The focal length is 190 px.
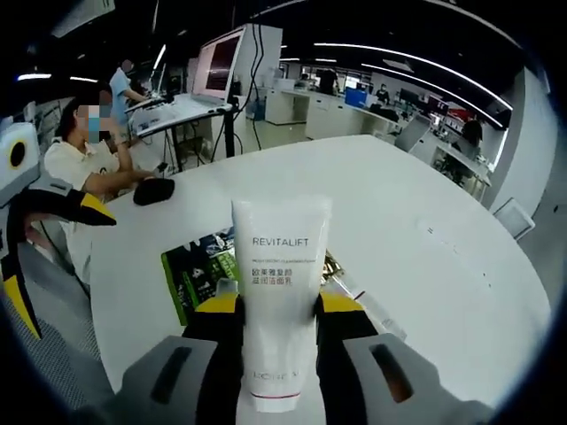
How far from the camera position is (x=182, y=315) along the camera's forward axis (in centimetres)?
17.2

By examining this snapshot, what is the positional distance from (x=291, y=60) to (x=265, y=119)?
8.947 ft

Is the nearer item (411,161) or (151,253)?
(151,253)

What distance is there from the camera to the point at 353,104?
2.176m

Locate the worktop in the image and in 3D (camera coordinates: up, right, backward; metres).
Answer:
(425,248), at (-0.069, 0.283, -0.281)

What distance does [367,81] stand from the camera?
13.618ft

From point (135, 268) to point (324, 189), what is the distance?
1.271 ft

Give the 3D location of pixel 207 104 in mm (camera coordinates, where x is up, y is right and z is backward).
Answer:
(323, -218, -460)

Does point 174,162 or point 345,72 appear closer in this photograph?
point 174,162

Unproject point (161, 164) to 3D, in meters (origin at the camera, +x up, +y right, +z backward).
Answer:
(0.445, -1.086, -1.413)

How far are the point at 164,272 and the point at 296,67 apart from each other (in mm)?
6087

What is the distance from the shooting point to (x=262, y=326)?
9.4 cm

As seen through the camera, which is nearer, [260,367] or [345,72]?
[260,367]

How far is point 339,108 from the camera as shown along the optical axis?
7.186 feet

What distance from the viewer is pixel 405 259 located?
0.259m

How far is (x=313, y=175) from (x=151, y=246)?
378mm

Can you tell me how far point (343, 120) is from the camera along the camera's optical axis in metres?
2.243

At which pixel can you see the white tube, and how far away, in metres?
(279,292), 0.098 metres

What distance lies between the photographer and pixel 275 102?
3.109m
